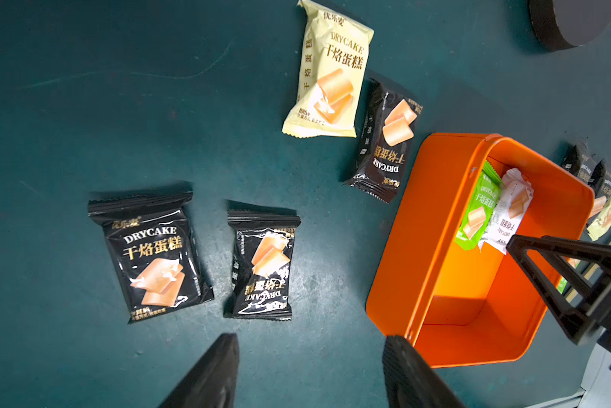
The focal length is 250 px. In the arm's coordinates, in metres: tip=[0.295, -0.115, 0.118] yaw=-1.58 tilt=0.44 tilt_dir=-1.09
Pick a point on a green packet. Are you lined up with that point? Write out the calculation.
Green packet: at (486, 194)
Spot straight below the gripper: (262, 251)
Offset right in the image ~ 0.221 m
Offset up in the image ~ 0.019 m
Image right, in the arm's axes = (cos(yaw), sin(yaw)) = (cos(-1.58), sin(-1.58)) = (-0.009, -1.000)
Image up, in the arm's axes = (-sin(yaw), cos(yaw)) = (1.000, -0.009)
Move = offset right * image right + offset up * image up = 0.221 * (-0.009, -1.000) + 0.019 * (1.000, -0.009) = (0.017, -0.221) m
New position = tip + move = (0.295, -0.115) + (0.017, -0.221) = (0.312, -0.336) m
Length of the move = sqrt(0.017**2 + (-0.221)**2) = 0.222 m
Lined up (within 0.02 m)? 0.222 >= 0.02, so no
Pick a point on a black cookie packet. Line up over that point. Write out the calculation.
Black cookie packet: at (392, 111)
Spot straight below the gripper: (262, 251)
Offset right in the image ~ 0.102 m
Offset up in the image ~ 0.089 m
Image right, in the arm's axes = (cos(yaw), sin(yaw)) = (cos(-1.58), sin(-1.58)) = (-0.009, -1.000)
Image up, in the arm's axes = (-sin(yaw), cos(yaw)) = (1.000, -0.009)
Move = offset right * image right + offset up * image up = 0.102 * (-0.009, -1.000) + 0.089 * (1.000, -0.009) = (0.088, -0.103) m
New position = tip + move = (0.295, -0.115) + (0.088, -0.103) = (0.383, -0.218) m
Length of the move = sqrt(0.088**2 + (-0.103)**2) = 0.135 m
Lined up already (within 0.02 m)? 0.135 >= 0.02, so no
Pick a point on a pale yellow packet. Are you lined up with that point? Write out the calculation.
Pale yellow packet: at (334, 52)
Spot straight below the gripper: (262, 251)
Offset right in the image ~ 0.051 m
Offset up in the image ~ 0.119 m
Image right, in the arm's axes = (cos(yaw), sin(yaw)) = (cos(-1.58), sin(-1.58)) = (-0.009, -1.000)
Image up, in the arm's axes = (-sin(yaw), cos(yaw)) = (1.000, -0.009)
Move = offset right * image right + offset up * image up = 0.051 * (-0.009, -1.000) + 0.119 * (1.000, -0.009) = (0.119, -0.052) m
New position = tip + move = (0.295, -0.115) + (0.119, -0.052) = (0.414, -0.167) m
Length of the move = sqrt(0.119**2 + (-0.052)**2) = 0.130 m
Lined up (within 0.02 m)? 0.130 >= 0.02, so no
